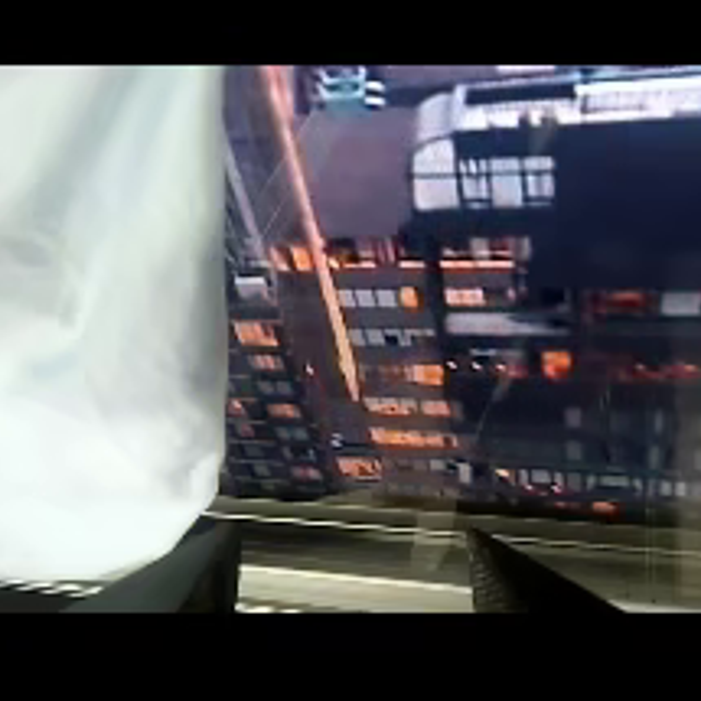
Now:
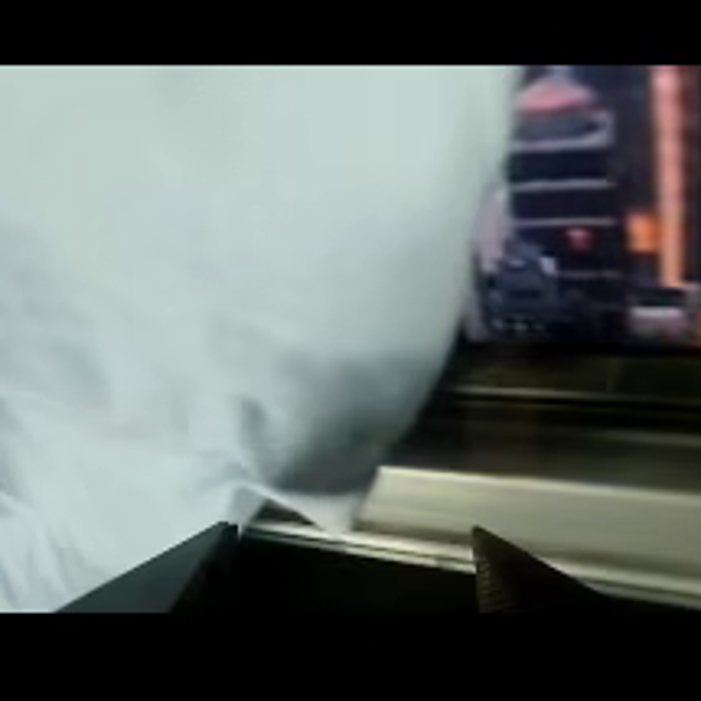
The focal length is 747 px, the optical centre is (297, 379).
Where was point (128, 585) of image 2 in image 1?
on the gripper
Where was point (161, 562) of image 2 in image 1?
on the gripper
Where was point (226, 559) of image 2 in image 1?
on the gripper
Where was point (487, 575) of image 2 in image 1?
on the gripper
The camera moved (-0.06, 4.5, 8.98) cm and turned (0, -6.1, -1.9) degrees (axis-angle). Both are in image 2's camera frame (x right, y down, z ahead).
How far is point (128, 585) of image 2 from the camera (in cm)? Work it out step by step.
Same point in image 1: it moves with the camera, so can't triangulate
Depth ≈ 12.3 cm
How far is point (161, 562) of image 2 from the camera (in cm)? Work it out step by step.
Same point in image 1: it moves with the camera, so can't triangulate
Depth ≈ 13.6 cm
